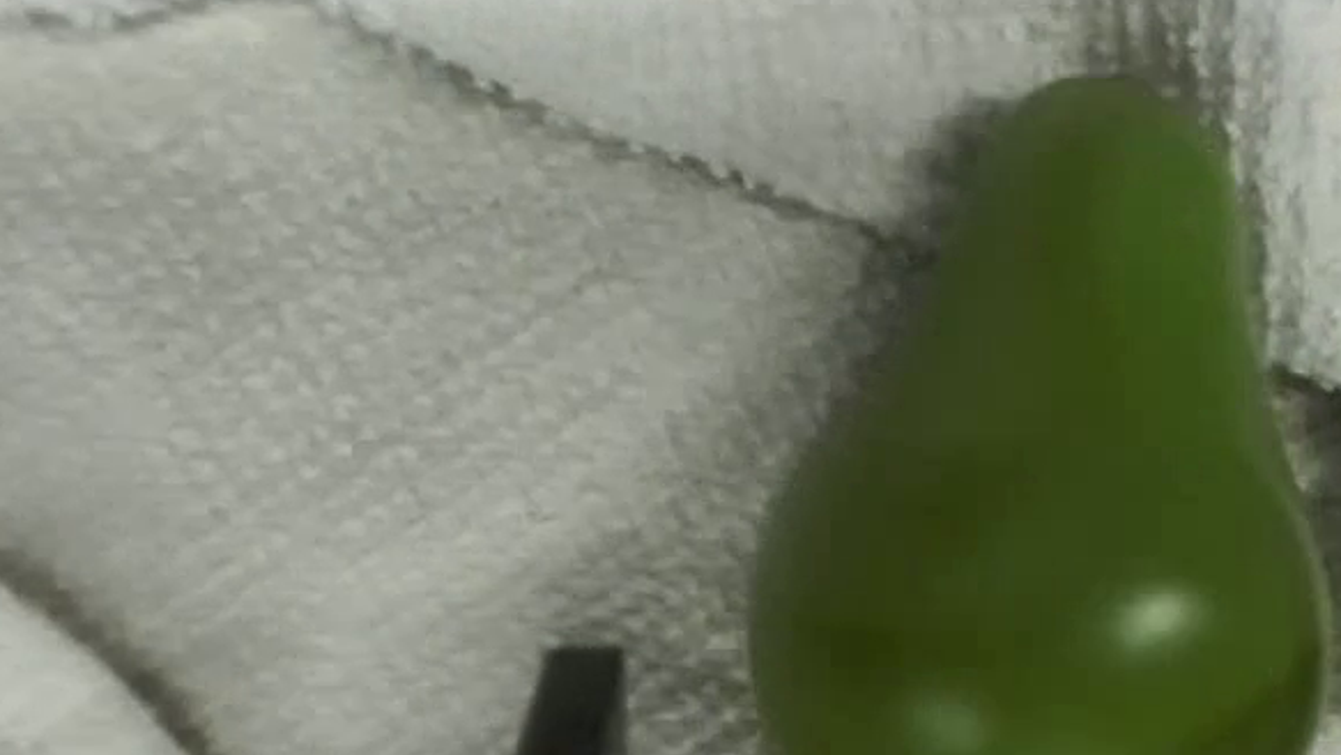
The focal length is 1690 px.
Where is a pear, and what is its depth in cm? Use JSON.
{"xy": [1045, 558], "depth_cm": 15.6}
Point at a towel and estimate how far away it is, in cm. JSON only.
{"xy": [205, 233], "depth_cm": 19.1}
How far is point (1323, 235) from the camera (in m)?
0.20
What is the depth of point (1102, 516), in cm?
15.6
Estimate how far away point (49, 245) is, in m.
0.18
